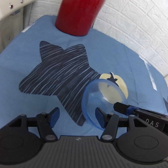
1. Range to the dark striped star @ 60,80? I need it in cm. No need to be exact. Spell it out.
Twenty centimetres
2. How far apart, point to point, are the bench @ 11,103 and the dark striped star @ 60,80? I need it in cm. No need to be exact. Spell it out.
Eleven centimetres
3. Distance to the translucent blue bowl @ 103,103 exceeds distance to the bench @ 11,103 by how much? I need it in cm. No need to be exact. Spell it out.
Eight centimetres
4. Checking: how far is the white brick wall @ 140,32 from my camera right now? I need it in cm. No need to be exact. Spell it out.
Thirty-six centimetres
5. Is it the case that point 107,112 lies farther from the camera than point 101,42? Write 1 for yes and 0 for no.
0
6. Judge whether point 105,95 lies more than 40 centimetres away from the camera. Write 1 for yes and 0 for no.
0
